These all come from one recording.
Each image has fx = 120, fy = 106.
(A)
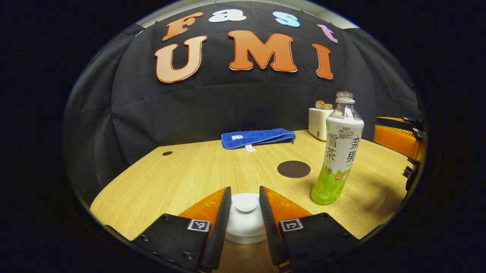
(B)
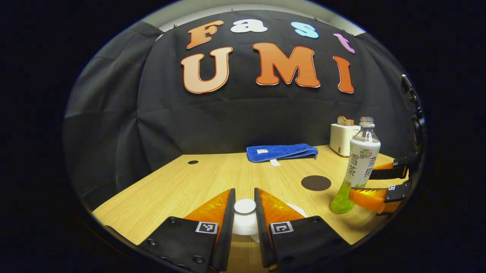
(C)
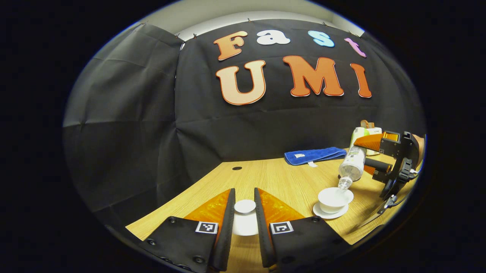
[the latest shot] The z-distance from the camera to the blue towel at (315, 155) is 60.2 cm.
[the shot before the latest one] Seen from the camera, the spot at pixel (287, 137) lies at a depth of 64.8 cm.
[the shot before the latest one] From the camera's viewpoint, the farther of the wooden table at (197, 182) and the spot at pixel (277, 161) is the spot at pixel (277, 161).
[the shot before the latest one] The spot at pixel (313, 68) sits 49.2 cm from the camera.
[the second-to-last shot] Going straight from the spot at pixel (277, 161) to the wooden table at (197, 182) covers 36.2 cm.
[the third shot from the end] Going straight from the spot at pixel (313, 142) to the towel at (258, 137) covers 26.6 cm.
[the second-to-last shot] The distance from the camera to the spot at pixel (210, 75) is 57.7 cm.
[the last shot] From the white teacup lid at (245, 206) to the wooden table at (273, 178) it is 42.6 cm.
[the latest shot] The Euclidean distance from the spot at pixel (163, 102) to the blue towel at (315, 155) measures 96.8 cm.
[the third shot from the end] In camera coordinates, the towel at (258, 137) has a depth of 58.5 cm.
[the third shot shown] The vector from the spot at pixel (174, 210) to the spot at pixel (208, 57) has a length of 104.2 cm.
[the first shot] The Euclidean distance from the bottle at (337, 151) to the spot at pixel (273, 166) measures 23.8 cm.
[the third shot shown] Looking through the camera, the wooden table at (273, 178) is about 49.1 cm away.
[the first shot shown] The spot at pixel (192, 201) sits 22.4 cm from the camera.
